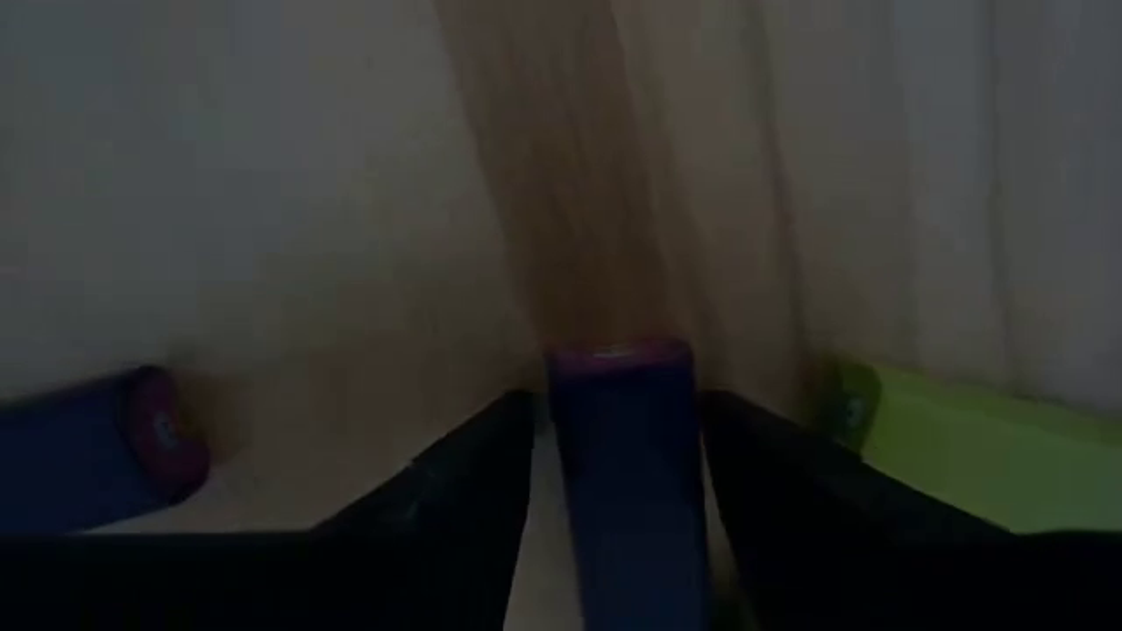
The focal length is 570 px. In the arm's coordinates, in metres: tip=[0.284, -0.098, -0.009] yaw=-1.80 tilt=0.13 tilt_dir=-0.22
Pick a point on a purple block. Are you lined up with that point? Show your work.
Purple block: pixel (617, 460)
Where the gripper would land: (621, 416)
Error right in the image ~ -0.002 m
Error up in the image ~ 0.000 m
Image right, in the arm's axes = (cos(yaw), sin(yaw)) = (cos(-1.80), sin(-1.80)) = (-0.227, -0.974)
Image up, in the arm's axes = (-sin(yaw), cos(yaw)) = (0.974, -0.227)
Move = error right * image right + error up * image up = -0.002 * (-0.227, -0.974) + 0.000 * (0.974, -0.227) = (0.000, 0.002) m
Goal = tip + move = (0.284, -0.098) + (0.000, 0.002) = (0.284, -0.096) m
Length of the move = sqrt(0.000**2 + 0.002**2) = 0.002 m
Lined up (within 0.02 m)? 0.002 < 0.02, so yes
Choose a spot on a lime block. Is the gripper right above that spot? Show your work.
Lime block: pixel (982, 460)
Where the gripper would land: (621, 416)
Error right in the image ~ 0.061 m
Error up in the image ~ -0.003 m
Image right, in the arm's axes = (cos(yaw), sin(yaw)) = (cos(-1.80), sin(-1.80)) = (-0.227, -0.974)
Image up, in the arm's axes = (-sin(yaw), cos(yaw)) = (0.974, -0.227)
Move = error right * image right + error up * image up = 0.061 * (-0.227, -0.974) + (-0.003) * (0.974, -0.227) = (-0.017, -0.059) m
Goal = tip + move = (0.284, -0.098) + (-0.017, -0.059) = (0.267, -0.157) m
Length of the move = sqrt((-0.017)**2 + (-0.059)**2) = 0.061 m
Lined up (within 0.02 m)? 0.061 >= 0.02, so no
